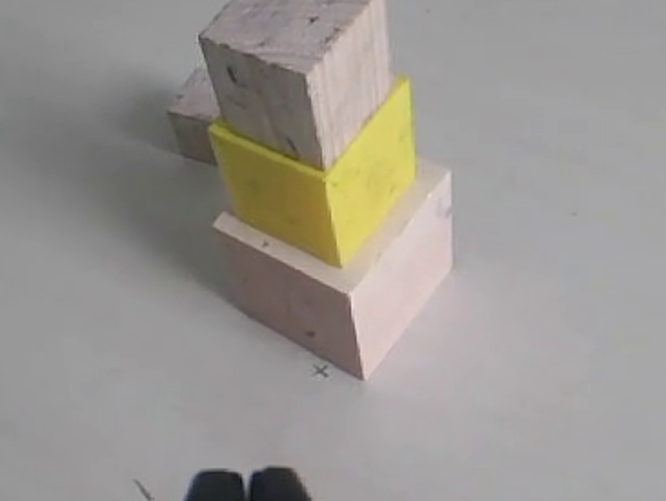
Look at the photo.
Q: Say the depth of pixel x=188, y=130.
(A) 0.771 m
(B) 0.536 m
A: (B) 0.536 m
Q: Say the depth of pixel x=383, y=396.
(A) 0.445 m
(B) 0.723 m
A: (A) 0.445 m
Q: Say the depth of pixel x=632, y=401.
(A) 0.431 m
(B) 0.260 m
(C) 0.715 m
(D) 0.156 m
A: (A) 0.431 m
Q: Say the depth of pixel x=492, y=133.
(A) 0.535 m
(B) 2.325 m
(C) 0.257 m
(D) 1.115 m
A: (A) 0.535 m
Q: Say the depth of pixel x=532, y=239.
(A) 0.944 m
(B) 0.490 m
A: (B) 0.490 m
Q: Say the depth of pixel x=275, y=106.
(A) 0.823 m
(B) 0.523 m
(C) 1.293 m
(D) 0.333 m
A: (D) 0.333 m
